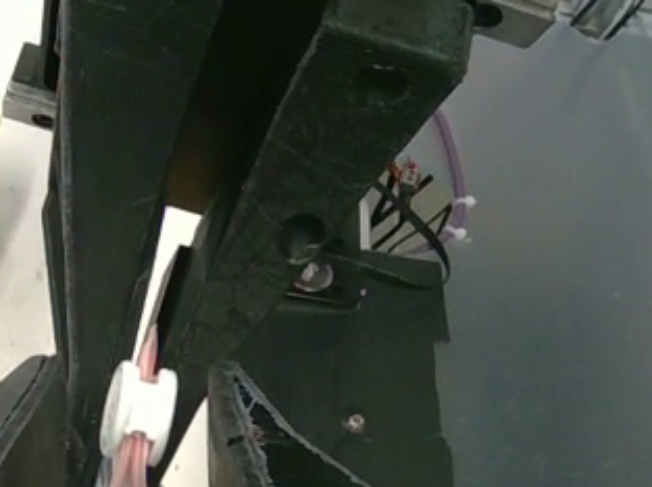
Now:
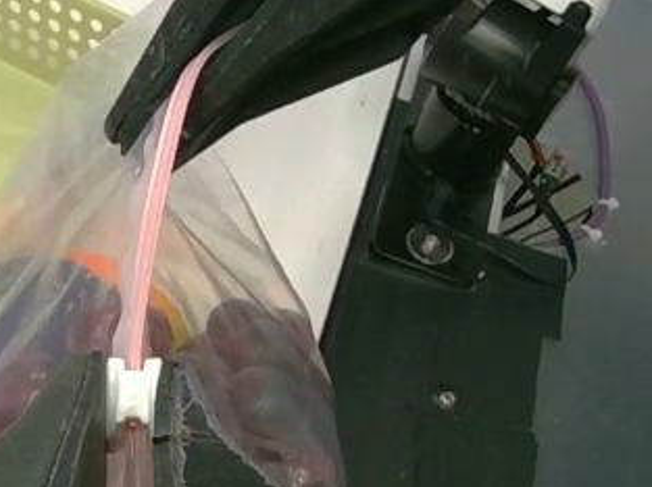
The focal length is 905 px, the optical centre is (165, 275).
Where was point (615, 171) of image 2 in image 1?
[465, 170]
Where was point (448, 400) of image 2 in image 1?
[357, 423]
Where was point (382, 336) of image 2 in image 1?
[280, 371]
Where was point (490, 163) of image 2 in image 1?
[359, 187]
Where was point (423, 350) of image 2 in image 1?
[323, 378]
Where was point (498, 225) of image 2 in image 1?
[369, 240]
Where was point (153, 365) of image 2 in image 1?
moved
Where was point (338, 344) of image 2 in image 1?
hidden
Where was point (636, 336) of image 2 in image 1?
[516, 323]
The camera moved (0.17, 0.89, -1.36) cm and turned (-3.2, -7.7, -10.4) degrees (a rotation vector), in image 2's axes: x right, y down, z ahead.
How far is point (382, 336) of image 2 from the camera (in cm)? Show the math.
Same point in image 1: (280, 371)
Lens distortion: small
With the camera's turn undone = (280, 371) rotated by (3.2, 7.7, 10.4) degrees = (390, 353)
Parallax in y = 353 - 336 = 17 px
Pixels from centre = 353 - 275 = 78 px
Depth = (focal length * move down - pixels from centre * move ahead) / parallax = (905 * 0.89 - 78 * (-1.36)) / 17 = (805.45 - (-106.08)) / 17 = 911.53 / 17 = 53.6 cm
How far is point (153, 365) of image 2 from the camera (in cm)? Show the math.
Same point in image 1: it moved, so can't triangulate
Depth by eye: about 14.0 cm
